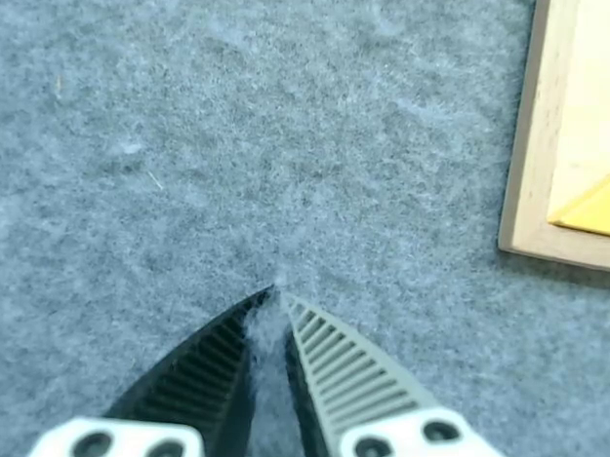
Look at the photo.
Input: How far back from the lens is pixel (117,245), in inches?
Output: 4.9 inches
Input: Find the depth of pixel (599,290). Report lengths in inches.
Output: 5.0 inches
Input: How far away from the viewer does pixel (404,133) sit, in inches?
Output: 5.0 inches
Input: Distance of pixel (604,277) from the lens, in inches?
Output: 5.0 inches
Input: What's the distance between pixel (599,290) and pixel (542,227), in inches?
Output: 1.1 inches
